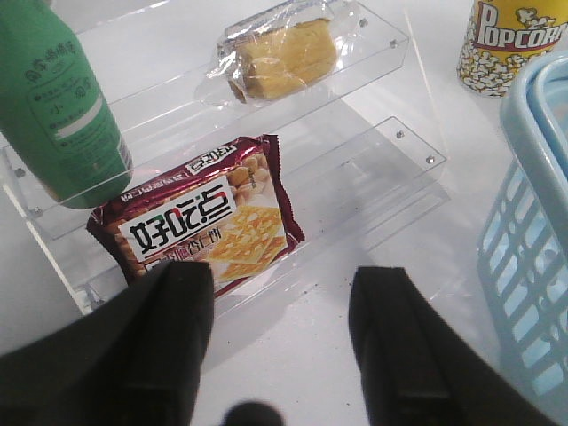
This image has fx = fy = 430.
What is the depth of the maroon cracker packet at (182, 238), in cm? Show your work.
Real span ≈ 13.7 cm
Endpoints: (121, 268), (283, 189)
Span in pixels = √((283 − 121)² + (268 − 189)²) = 180 px
Distance from the camera = focal length × real span ÷ span in pixels = 430 × 13.7 ÷ 180 = 32.7 cm
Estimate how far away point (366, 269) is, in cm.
11.3
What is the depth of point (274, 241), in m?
0.38
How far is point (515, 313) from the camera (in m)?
0.33
